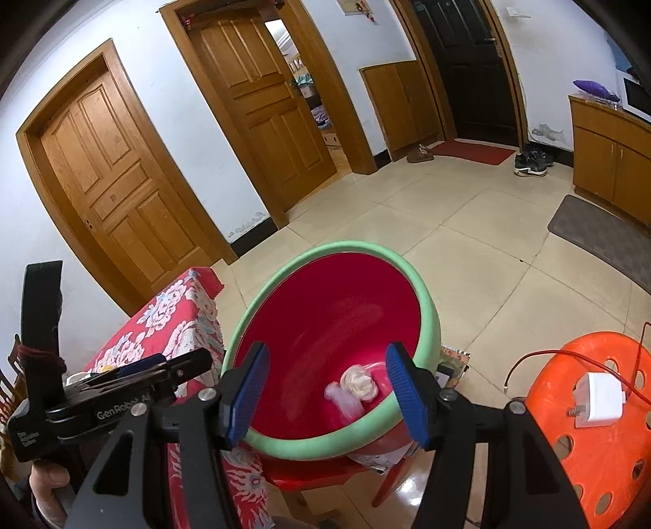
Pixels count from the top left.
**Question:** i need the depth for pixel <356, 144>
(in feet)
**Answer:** 5.9 ft

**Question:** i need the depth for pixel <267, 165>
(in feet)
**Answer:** 5.8 ft

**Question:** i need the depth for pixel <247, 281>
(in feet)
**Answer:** 4.7 ft

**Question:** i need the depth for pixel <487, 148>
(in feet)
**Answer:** 5.2 ft

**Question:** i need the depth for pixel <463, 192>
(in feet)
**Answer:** 4.1 ft

